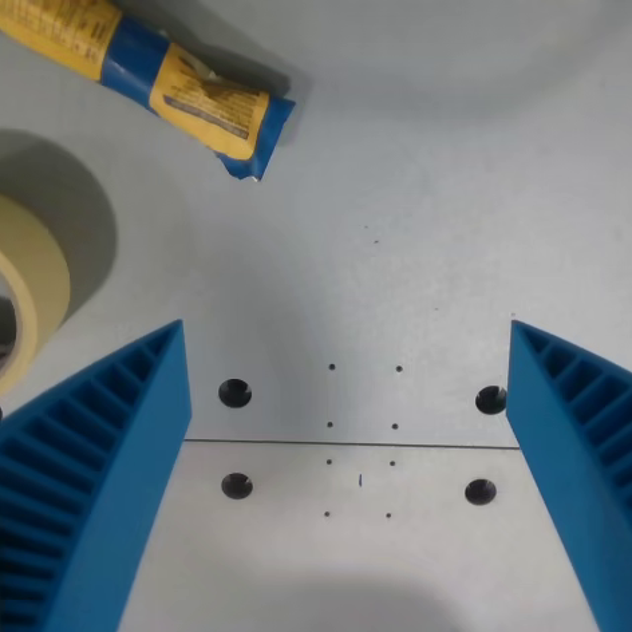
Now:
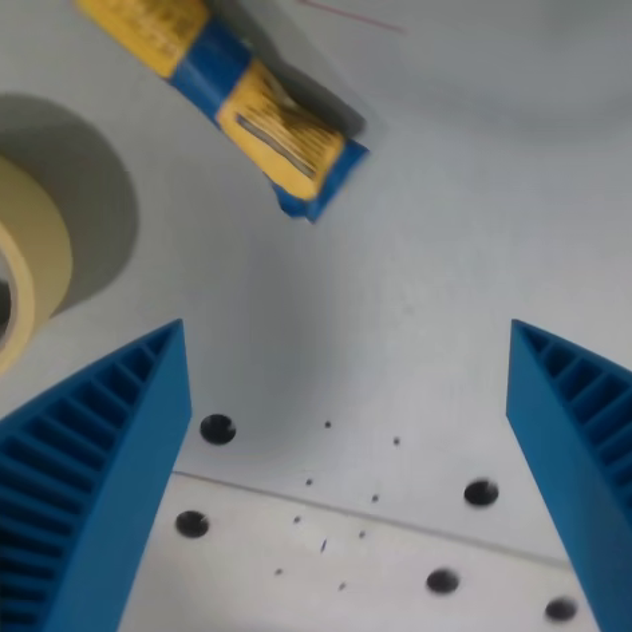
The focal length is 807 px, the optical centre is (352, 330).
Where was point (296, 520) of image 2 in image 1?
[328, 462]
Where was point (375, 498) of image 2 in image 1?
[395, 426]
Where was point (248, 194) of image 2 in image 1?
[204, 171]
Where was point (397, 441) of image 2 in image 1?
[399, 368]
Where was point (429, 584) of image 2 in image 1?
[468, 497]
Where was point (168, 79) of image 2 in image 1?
[99, 81]
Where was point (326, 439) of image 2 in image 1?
[334, 381]
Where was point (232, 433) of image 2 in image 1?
[248, 395]
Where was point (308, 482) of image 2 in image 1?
[329, 425]
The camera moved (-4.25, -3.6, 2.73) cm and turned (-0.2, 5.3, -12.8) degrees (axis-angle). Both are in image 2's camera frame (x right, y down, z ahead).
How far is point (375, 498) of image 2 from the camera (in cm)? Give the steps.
Same point in image 1: (395, 426)
Lens distortion: small
Without the rotation = (395, 426) rotated by (0.2, -5.3, 12.8) degrees = (299, 422)
Shift in x = 299 - 375 = -76 px
Pixels from centre = 299 - 352 = -53 px
Depth = (focal length × move right - pixels from centre × move ahead) / shift = (807 × (-4.25) - (-53) × 2.73) / (-76) = (-3429.75 - (-144.69)) / (-76) = -3285.06 / (-76) = 43.2 cm
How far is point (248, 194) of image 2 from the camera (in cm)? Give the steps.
Same point in image 1: (204, 171)
Lens distortion: small
Without the rotation = (204, 171) rotated by (0.2, -5.3, 12.8) degrees = (166, 127)
Shift in x = 166 - 248 = -82 px
Pixels from centre = 166 - 352 = -186 px
Depth = (focal length × move right - pixels from centre × move ahead) / shift = (807 × (-4.25) - (-186) × 2.73) / (-82) = (-3429.75 - (-507.78)) / (-82) = -2921.97 / (-82) = 35.6 cm
